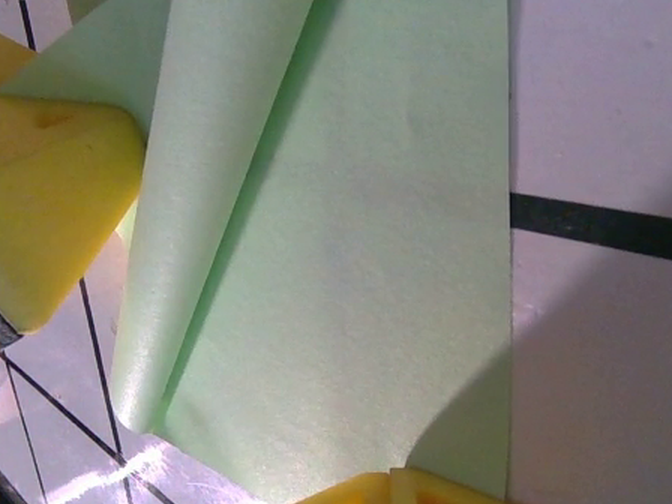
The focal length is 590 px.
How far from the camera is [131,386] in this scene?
13.0cm

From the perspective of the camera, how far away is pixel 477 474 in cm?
7.9

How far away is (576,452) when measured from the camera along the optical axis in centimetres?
6.6

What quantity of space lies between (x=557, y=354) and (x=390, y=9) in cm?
4.4

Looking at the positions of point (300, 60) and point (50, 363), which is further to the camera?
point (50, 363)

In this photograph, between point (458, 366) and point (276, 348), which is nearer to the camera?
point (458, 366)

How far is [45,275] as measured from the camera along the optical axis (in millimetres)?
103

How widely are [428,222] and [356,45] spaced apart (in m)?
0.023

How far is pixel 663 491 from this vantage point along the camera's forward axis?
60 mm

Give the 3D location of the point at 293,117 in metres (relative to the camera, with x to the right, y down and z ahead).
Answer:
(-0.006, -0.019, 0.085)

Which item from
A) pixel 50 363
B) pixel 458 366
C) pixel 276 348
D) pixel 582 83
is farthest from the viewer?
pixel 50 363

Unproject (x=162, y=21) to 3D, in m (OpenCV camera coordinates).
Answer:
(-0.027, -0.036, 0.097)

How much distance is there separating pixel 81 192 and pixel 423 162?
0.063 m

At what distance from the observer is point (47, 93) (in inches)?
4.18

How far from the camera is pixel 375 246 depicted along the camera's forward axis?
8.1 cm

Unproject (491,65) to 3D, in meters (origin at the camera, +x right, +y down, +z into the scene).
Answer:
(0.016, -0.020, 0.062)

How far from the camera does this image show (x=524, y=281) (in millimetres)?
66

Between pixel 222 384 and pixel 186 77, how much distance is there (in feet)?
0.218

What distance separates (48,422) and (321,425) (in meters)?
0.174

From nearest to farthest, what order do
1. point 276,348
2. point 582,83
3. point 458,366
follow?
1. point 582,83
2. point 458,366
3. point 276,348

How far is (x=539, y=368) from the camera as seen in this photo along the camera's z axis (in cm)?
6.7

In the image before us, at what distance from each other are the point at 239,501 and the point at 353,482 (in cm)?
6.1

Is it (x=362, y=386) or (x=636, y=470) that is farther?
(x=362, y=386)
